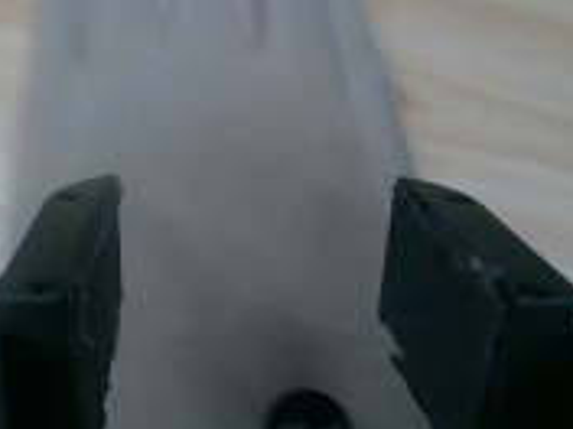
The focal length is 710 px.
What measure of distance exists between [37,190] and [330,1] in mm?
78

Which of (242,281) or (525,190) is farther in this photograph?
(525,190)

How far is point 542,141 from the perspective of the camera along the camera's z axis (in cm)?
17.4

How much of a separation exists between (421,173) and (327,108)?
0.031m

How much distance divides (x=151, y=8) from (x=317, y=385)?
9.3cm

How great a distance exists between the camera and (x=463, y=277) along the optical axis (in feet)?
0.267

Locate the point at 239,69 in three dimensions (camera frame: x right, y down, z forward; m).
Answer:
(-0.010, -0.031, 0.151)

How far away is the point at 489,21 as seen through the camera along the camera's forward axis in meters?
0.192

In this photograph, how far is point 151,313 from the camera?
4.74 inches

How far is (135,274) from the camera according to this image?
127 mm

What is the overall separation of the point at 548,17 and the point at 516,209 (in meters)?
0.061

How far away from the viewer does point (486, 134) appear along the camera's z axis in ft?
0.568

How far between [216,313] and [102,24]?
83 millimetres

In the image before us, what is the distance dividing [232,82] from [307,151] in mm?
22

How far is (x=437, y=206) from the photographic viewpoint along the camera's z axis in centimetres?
9.4

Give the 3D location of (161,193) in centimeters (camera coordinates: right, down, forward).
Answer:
(-2.5, -0.4, 14.1)

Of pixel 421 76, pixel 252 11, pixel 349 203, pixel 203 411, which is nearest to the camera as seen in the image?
pixel 203 411

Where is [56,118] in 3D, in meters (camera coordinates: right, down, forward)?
(-0.053, -0.022, 0.159)

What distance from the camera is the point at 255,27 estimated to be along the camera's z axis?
0.156 metres

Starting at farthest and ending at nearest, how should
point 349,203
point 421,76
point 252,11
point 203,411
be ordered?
point 421,76
point 252,11
point 349,203
point 203,411

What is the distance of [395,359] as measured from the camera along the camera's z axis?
0.110 meters

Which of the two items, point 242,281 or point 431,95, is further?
point 431,95

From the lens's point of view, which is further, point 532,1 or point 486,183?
point 532,1
